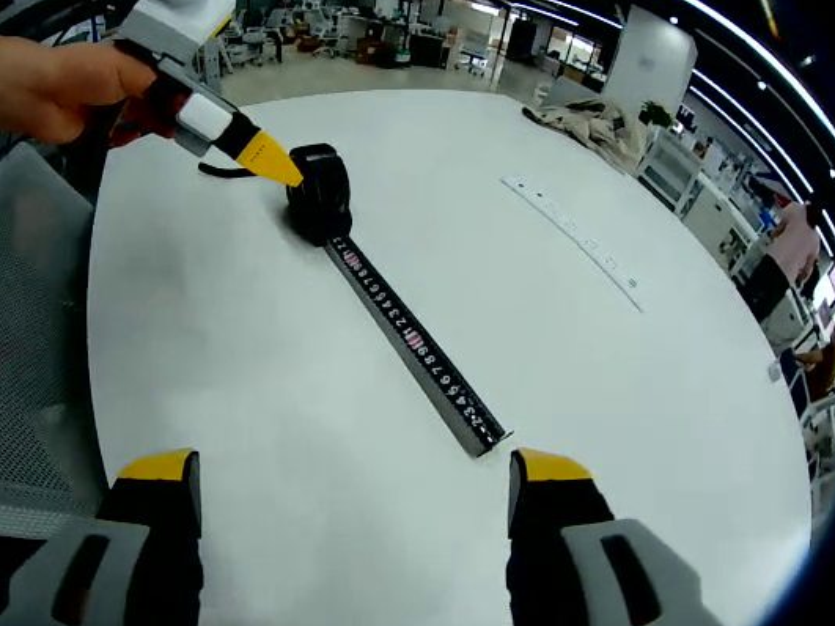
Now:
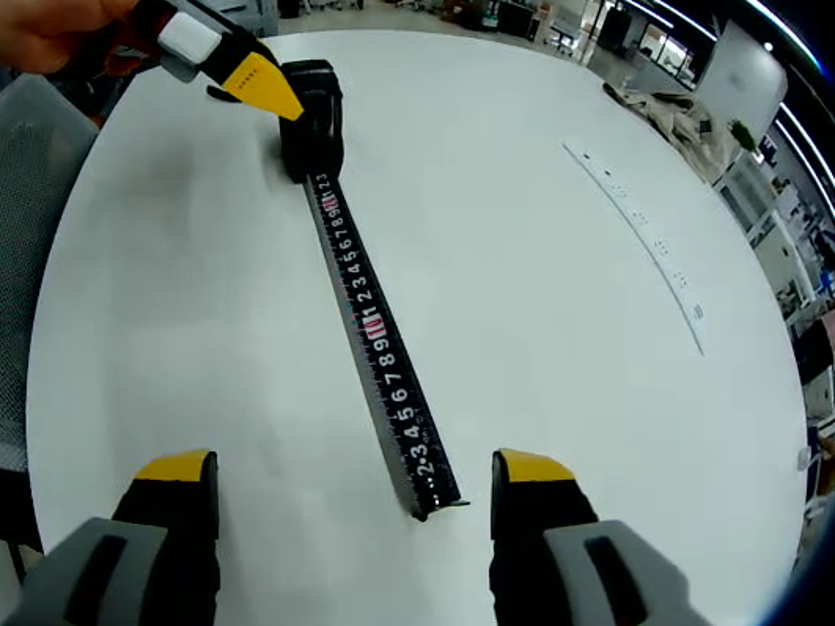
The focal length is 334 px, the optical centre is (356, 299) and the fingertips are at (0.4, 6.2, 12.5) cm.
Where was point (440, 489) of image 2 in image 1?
[491, 431]
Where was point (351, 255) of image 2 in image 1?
[381, 295]
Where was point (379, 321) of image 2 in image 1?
[417, 336]
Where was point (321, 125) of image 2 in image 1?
[327, 196]
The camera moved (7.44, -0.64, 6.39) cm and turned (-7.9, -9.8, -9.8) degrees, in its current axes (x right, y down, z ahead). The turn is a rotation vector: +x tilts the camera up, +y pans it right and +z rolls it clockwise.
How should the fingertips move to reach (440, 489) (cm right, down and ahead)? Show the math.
Match in image 1: (491, 431)
Lens distortion: too large to triangulate
Depth ~ 13.4 cm
Right of the camera ~ 3.9 cm
Down from the camera ~ 8.9 cm
From the fingertips = (right, down, depth) - fingertips = (3.9, 8.9, 13.4) - (0.4, 6.2, 12.5) = (3.5, 2.7, 0.9) cm
Between the fingers? no
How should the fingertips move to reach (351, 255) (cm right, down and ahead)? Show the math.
Match in image 1: (381, 295)
Lens distortion: small
With the camera's turn undone = (381, 295) rotated by (7.9, 9.8, 9.8) degrees = (445, 257)
Parallax in x = 445 - 351 = 94 px
Pixels from centre = 445 - 356 = 89 px
Depth = (focal length * move right - pixels from centre * move ahead) / parallax = (334 * 7.44 - 89 * 6.39) / 94 = (2484.96 - 568.71) / 94 = 1916.25 / 94 = 20.4 cm
Right of the camera = (x - centre x) * depth / focal length = (351 - 356) * 20.4 / 334 = -0.3 cm
Down from the camera = (y - centre y) * depth / focal length = (255 - 299) * 20.4 / 334 = -2.7 cm
From the fingertips = (right, down, depth) - fingertips = (-0.3, -2.7, 20.4) - (0.4, 6.2, 12.5) = (-0.7, -8.9, 7.9) cm
Between the fingers? no
